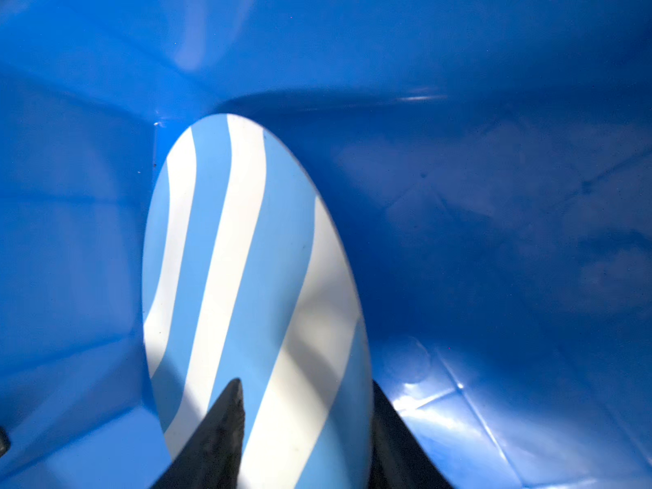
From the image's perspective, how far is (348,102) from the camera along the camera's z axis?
0.120 m

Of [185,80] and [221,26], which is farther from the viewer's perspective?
[185,80]

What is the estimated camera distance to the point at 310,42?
0.272 ft

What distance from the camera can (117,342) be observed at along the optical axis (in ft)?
0.636

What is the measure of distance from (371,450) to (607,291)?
8.7 cm

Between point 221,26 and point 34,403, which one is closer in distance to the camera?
point 221,26

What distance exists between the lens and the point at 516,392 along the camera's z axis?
0.349 feet

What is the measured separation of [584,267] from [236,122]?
140mm

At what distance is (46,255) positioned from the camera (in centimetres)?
15.0

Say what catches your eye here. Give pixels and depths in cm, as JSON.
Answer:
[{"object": "blue-white striped plate", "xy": [248, 262], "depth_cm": 13.0}]

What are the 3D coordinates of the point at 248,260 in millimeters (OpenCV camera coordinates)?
(-38, 7, 130)

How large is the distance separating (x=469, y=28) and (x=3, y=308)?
24.0 cm

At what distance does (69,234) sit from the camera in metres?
0.158

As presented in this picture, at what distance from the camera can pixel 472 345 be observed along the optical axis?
0.366 ft

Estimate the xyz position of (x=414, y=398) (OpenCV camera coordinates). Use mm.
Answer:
(37, 62, 122)

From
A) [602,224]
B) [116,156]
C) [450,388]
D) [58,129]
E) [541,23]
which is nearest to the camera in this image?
[541,23]

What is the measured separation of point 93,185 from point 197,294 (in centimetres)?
9.7

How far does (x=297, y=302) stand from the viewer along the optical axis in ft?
0.366
